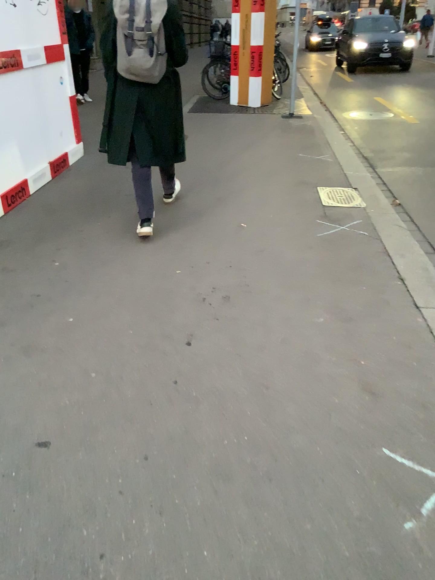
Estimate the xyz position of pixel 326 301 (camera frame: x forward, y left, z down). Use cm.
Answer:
(269, -61, 10)

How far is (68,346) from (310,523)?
1.35m

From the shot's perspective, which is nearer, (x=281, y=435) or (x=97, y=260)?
(x=281, y=435)

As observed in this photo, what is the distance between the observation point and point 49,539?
4.66ft

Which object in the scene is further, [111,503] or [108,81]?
[108,81]

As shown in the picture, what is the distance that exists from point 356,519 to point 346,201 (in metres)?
3.15

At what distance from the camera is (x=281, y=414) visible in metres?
1.89

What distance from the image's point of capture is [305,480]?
161 centimetres

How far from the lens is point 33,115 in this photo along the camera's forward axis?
427cm

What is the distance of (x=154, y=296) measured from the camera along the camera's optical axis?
2.71m

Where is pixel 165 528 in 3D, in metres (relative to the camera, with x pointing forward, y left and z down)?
(1.46, 0.15, 0.74)

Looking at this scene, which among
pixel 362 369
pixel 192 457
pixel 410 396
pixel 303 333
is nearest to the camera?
pixel 192 457

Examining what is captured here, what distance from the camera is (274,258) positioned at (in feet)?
10.4

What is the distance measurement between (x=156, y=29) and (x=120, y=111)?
55 cm

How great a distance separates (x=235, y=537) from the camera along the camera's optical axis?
1.43 metres

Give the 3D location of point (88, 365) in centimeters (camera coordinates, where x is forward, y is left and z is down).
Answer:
(215, 57, 36)

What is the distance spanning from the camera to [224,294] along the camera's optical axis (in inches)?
108

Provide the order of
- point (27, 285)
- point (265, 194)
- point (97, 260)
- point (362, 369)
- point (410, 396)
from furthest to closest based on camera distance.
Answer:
point (265, 194) → point (97, 260) → point (27, 285) → point (362, 369) → point (410, 396)

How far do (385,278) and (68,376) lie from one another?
76.3 inches

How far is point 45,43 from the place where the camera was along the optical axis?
4.50 metres

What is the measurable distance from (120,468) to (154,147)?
2299 millimetres

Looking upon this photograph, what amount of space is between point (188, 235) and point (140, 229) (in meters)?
0.37

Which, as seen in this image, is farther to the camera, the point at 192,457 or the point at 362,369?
the point at 362,369
